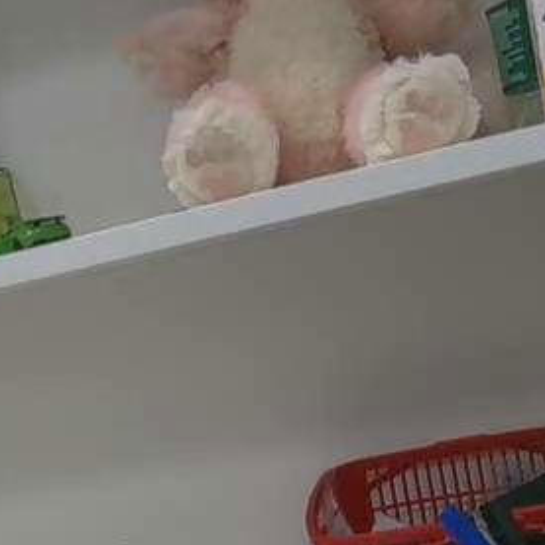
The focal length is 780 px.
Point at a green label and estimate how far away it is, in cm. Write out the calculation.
Location: (508, 18)
Opposite edges: (505, 0), (521, 94)
Apparent span = √((521 − 505)² + (94 − 0)²) = 95 px
Real span ≈ 5.6 cm
Depth = focal length × real span ÷ apparent span = 780 × 5.6 ÷ 95 = 46.0 cm
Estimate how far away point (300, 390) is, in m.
0.671
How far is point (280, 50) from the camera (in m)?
0.500
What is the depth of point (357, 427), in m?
0.671
